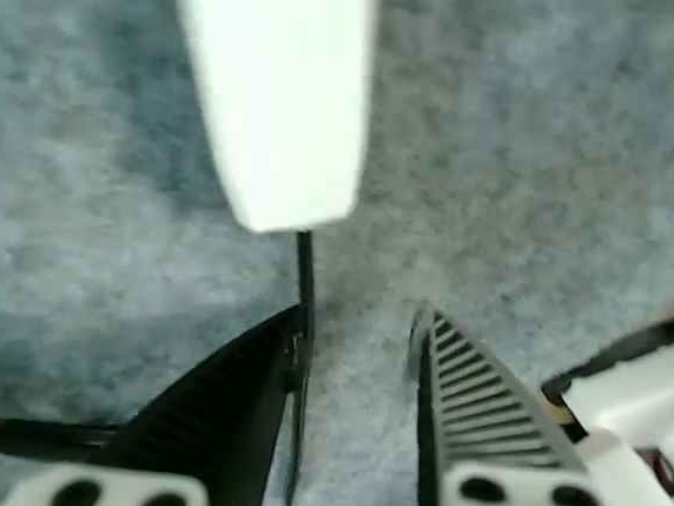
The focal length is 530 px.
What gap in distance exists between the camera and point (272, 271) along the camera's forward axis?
12.0cm

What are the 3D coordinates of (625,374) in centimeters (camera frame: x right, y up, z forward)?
(9.7, -4.1, 18.2)

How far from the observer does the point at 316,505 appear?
0.19 metres

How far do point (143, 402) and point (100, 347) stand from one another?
23 mm

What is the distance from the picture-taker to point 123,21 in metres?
0.08

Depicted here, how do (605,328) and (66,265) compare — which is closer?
(66,265)

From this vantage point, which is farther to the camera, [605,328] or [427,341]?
[605,328]

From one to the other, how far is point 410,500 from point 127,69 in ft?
0.61

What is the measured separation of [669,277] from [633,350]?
0.03m

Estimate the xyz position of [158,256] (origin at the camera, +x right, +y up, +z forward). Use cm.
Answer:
(-3.7, -0.1, 11.0)

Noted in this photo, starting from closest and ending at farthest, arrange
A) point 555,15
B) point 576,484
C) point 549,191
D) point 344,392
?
point 576,484
point 555,15
point 549,191
point 344,392

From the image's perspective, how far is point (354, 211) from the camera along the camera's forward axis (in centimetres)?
11.6

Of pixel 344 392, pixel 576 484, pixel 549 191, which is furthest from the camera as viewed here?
pixel 344 392

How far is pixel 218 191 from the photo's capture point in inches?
4.09

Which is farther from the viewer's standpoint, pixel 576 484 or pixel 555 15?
pixel 555 15

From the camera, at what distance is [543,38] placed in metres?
0.10

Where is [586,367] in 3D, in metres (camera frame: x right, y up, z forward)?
(0.083, -0.038, 0.180)

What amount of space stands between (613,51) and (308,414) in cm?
11.9

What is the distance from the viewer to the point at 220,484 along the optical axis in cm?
8.0

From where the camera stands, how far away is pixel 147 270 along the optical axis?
0.365ft

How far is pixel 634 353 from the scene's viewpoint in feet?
0.60

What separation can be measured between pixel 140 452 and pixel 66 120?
0.06 metres

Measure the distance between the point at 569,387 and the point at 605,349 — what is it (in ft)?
0.06
